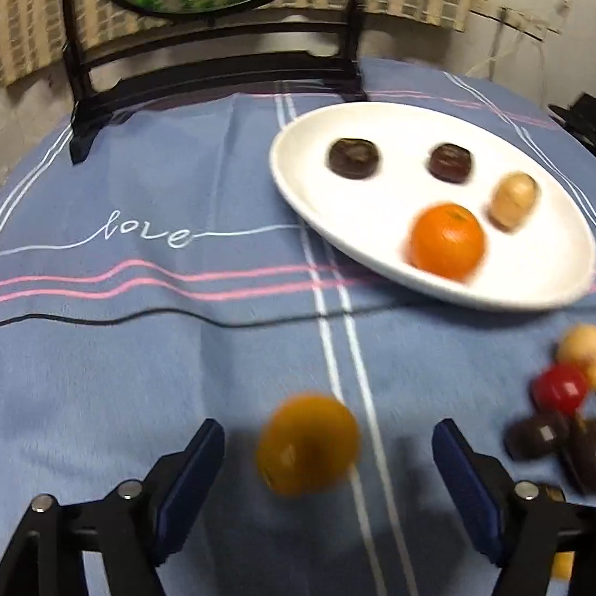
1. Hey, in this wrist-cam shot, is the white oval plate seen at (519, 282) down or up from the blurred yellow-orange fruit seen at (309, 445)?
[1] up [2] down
1
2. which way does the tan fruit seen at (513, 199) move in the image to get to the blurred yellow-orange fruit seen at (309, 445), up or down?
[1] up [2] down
2
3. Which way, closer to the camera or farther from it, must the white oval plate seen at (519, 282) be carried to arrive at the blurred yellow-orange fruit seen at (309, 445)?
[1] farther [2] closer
2
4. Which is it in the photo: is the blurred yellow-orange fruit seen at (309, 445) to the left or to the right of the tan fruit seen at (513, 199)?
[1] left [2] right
1
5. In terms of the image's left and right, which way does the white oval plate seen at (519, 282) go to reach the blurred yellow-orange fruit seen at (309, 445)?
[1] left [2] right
1
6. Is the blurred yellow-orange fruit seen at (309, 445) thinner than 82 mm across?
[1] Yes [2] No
1
